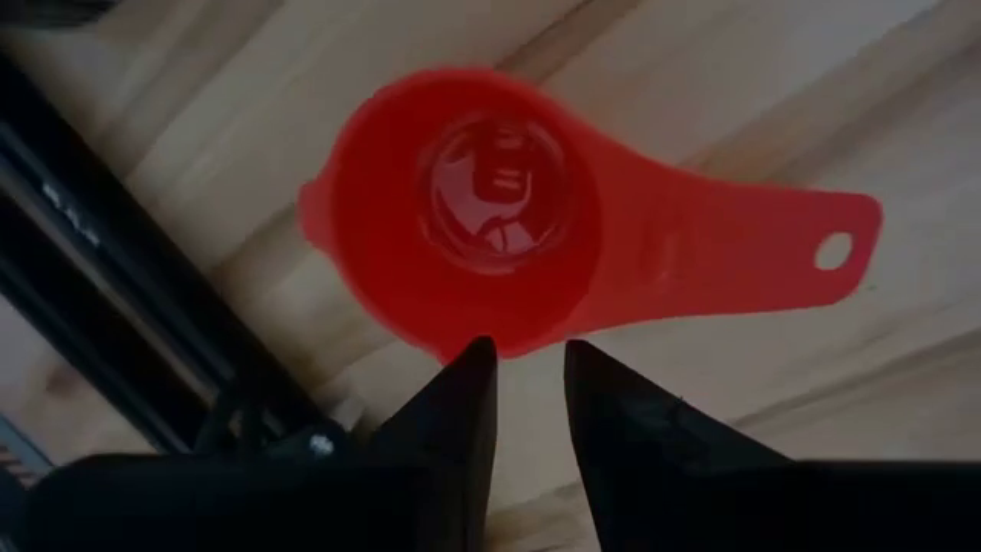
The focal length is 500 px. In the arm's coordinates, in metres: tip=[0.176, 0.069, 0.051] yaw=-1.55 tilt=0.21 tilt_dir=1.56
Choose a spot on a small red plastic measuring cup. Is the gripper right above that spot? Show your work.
Small red plastic measuring cup: pixel (506, 230)
Where the gripper would land: (566, 269)
Error right in the image ≈ -0.020 m
Error up in the image ≈ 0.015 m
Image right, in the arm's axes = (cos(yaw), sin(yaw)) = (cos(-1.55), sin(-1.55)) = (0.021, -1.000)
Image up, in the arm's axes = (-sin(yaw), cos(yaw)) = (1.000, 0.021)
Move = error right · image right + error up · image up = -0.020 · (0.021, -1.000) + 0.015 · (1.000, 0.021) = (0.015, 0.020) m
New position = tip + move = (0.176, 0.069) + (0.015, 0.020) = (0.191, 0.089) m
Length of the move = √(0.015² + 0.020²) = 0.025 m
Lined up (within 0.02 m)? 0.025 ≥ 0.02, so no
